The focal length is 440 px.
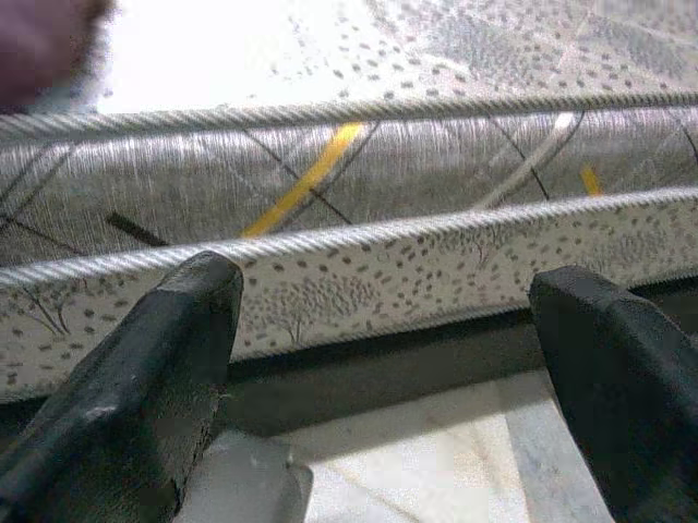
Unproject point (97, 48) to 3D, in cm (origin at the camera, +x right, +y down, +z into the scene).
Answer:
(-13.6, -11.3, 24.0)

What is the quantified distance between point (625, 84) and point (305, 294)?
26.0 cm

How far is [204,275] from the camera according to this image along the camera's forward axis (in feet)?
0.274

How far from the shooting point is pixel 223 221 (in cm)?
23.6

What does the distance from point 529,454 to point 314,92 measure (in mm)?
539

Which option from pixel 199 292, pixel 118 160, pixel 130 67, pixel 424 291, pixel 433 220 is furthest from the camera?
pixel 424 291

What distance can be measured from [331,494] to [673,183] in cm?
45.8

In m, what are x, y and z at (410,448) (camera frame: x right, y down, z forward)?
(0.077, 0.239, 0.553)

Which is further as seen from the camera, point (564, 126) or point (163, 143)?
point (564, 126)

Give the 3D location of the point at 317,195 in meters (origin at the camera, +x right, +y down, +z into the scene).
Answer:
(-0.017, -0.033, 0.243)

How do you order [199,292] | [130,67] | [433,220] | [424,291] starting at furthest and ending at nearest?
1. [424,291]
2. [433,220]
3. [130,67]
4. [199,292]

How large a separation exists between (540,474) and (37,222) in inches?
23.55

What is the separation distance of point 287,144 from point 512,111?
0.139 m

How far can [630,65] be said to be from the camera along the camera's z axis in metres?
0.322

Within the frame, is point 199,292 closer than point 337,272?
Yes

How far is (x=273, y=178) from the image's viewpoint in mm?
231

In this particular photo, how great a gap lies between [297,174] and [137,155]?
7.6 centimetres

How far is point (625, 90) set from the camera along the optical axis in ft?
0.975

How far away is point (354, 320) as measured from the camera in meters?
0.349

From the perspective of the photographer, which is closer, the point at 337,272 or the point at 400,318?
the point at 337,272

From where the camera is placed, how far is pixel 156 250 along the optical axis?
23.2cm

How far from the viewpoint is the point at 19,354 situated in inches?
10.10

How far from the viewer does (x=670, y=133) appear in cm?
30.9
